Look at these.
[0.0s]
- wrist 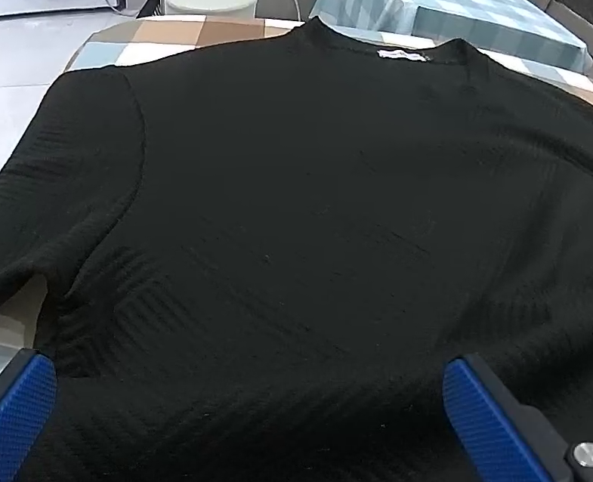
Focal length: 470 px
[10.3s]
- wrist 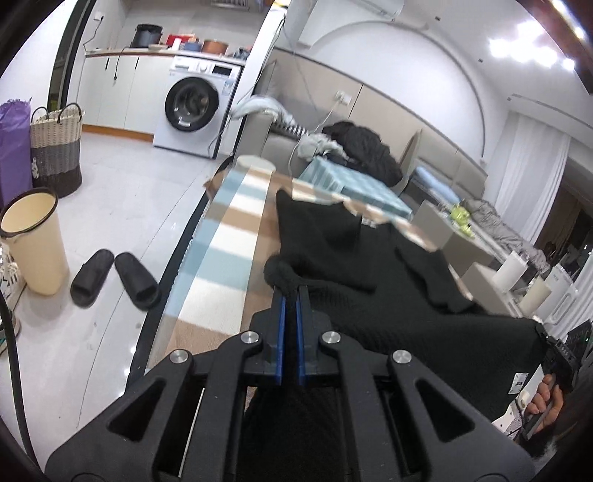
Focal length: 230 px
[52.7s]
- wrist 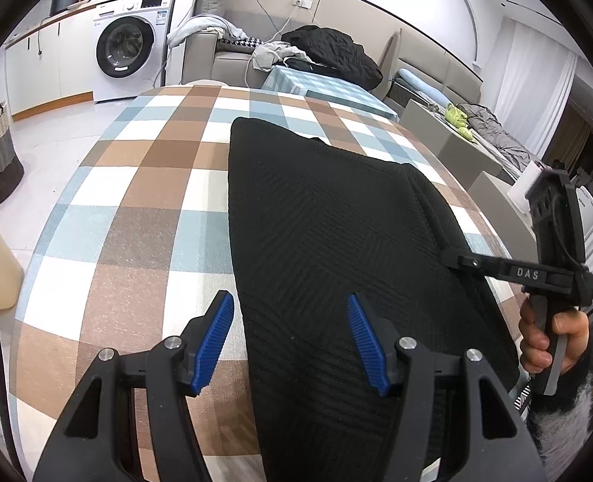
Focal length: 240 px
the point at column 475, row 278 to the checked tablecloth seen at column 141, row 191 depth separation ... 33 mm.
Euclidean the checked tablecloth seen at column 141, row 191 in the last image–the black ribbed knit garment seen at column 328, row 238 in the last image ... 202 mm.
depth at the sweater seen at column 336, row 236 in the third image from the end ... 301 mm.
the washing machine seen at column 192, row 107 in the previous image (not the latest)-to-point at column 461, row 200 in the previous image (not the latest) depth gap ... 892 mm.
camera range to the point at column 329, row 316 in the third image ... 179 mm.
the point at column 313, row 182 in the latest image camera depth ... 280 mm.
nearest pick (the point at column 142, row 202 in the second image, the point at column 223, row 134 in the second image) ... The point at column 142, row 202 in the second image.
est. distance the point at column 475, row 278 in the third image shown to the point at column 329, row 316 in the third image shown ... 218 mm.
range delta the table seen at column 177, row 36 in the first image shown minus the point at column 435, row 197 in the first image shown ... 133 mm.
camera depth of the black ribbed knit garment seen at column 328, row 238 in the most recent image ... 234 mm.
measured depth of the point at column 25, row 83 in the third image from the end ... 1330 mm.
